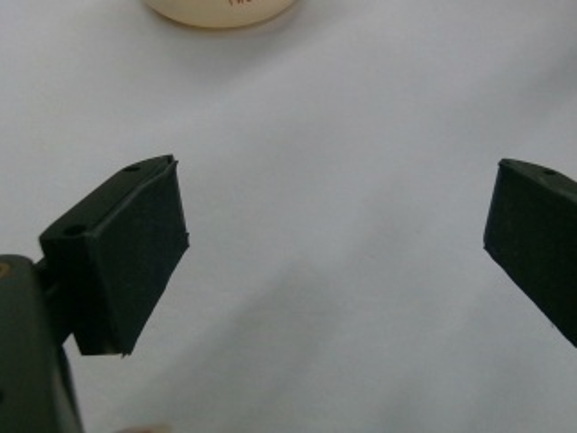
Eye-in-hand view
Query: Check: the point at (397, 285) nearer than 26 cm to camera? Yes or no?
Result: Yes.
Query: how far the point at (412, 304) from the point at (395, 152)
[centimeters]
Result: 7.0 cm.
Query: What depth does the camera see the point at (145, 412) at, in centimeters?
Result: 12.2 cm.
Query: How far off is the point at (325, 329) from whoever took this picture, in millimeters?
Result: 134 mm.
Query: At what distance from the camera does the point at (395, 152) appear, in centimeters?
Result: 17.3 cm.
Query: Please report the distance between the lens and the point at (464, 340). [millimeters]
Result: 131 mm.
